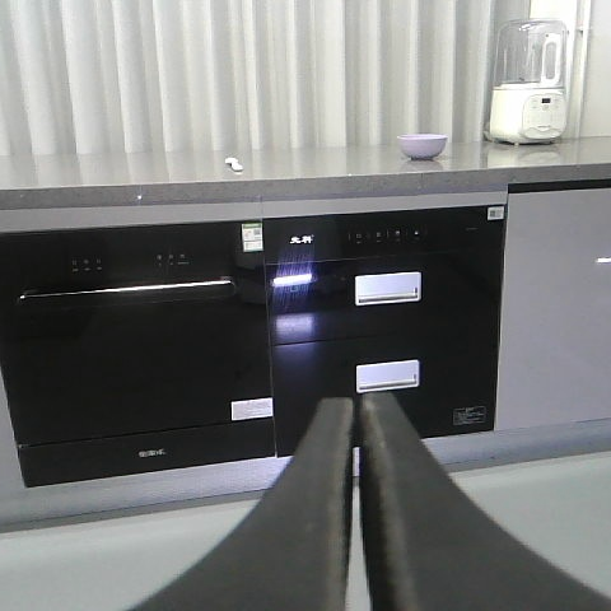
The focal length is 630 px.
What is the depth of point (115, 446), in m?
1.49
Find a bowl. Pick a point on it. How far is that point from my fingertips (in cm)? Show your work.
Where the fingertips would meet: at (355, 435), depth: about 12.0 cm
Bowl: at (415, 145), depth: about 159.0 cm
Ahead = object depth - fingertip depth = 159.0 - 12.0 = 147.0 cm
Right of the fingertips: about 15.6 cm
Down from the fingertips: about -36.3 cm
Distance = sqrt(ahead^2 + right^2 + down^2) = sqrt(147.0^2 + 15.6^2 + (-36.3)^2) = 152.2 cm
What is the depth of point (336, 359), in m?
1.54
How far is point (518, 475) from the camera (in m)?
1.70
